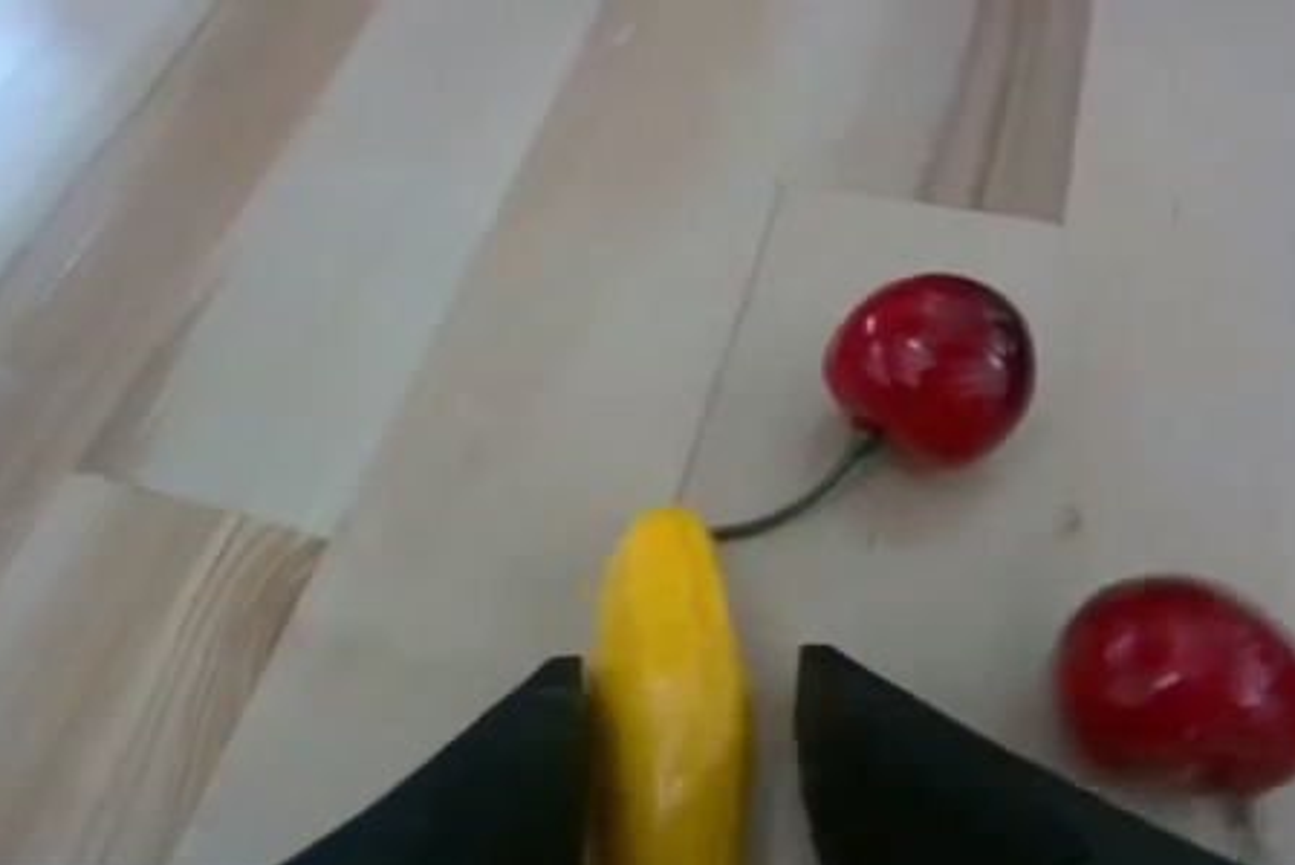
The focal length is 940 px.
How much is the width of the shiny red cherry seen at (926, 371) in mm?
24

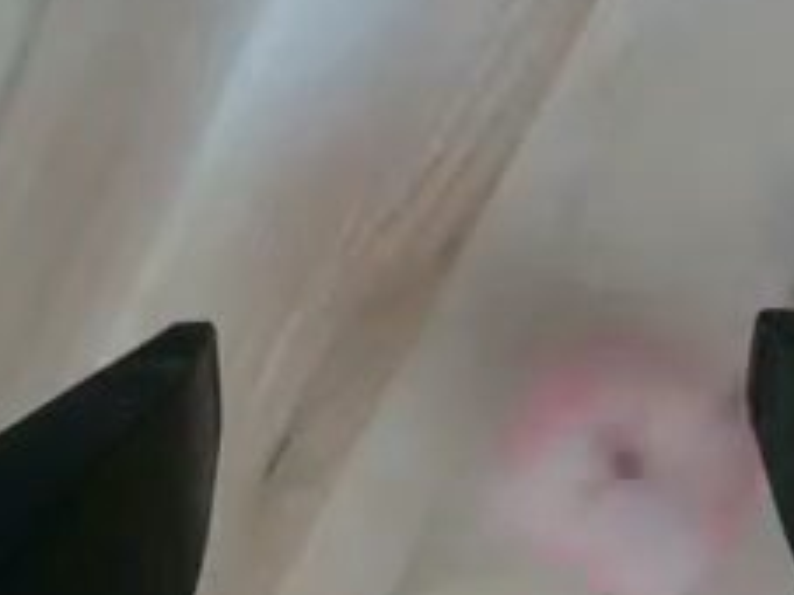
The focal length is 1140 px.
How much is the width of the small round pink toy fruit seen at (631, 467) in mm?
35

